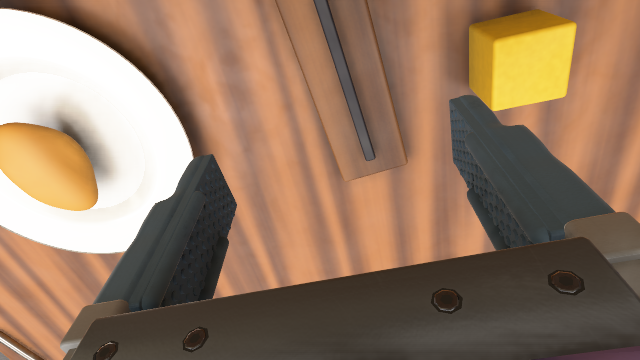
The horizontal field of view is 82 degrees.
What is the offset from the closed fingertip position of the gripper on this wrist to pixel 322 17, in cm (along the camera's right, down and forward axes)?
(-0.4, -10.0, 9.7)

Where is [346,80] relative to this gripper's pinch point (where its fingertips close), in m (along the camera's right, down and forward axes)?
(0.014, -0.064, 0.122)

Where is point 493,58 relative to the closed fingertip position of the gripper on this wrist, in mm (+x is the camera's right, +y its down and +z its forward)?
(106, -69, 85)

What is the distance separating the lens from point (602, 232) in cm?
7.1

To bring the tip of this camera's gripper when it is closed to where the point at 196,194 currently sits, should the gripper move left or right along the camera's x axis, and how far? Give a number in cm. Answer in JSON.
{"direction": "left", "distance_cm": 4.8}

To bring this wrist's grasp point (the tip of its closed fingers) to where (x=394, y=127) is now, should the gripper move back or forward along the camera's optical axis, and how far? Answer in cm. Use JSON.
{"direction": "forward", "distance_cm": 15.2}

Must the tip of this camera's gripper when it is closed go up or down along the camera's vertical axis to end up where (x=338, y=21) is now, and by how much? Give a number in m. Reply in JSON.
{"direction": "up", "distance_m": 0.102}

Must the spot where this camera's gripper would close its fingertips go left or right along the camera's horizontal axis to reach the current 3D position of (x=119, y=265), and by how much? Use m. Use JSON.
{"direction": "left", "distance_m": 0.062}

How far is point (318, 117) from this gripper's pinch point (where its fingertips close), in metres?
0.17

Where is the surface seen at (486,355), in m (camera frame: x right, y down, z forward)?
(0.023, 0.024, 0.050)

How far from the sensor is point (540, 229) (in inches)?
3.11

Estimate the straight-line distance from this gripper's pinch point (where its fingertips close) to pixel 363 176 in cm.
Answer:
18.2

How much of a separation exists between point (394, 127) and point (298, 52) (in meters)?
0.10

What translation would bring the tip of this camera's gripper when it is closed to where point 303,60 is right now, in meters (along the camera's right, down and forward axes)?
(-0.018, -0.079, 0.121)

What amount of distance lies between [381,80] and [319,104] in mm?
51

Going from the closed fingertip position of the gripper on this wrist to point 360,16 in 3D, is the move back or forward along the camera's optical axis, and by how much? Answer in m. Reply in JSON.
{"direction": "forward", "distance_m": 0.104}

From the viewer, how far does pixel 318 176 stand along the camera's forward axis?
346 mm

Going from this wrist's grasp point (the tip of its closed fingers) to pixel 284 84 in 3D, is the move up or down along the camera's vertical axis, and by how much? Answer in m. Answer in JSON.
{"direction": "up", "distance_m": 0.067}

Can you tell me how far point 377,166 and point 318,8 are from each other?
0.14 metres

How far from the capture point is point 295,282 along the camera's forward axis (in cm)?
42.8
